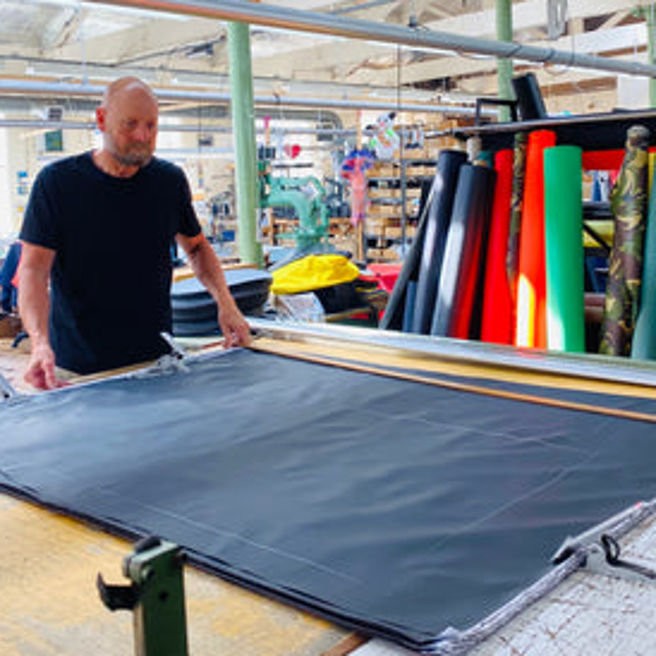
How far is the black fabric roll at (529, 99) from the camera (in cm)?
327.9
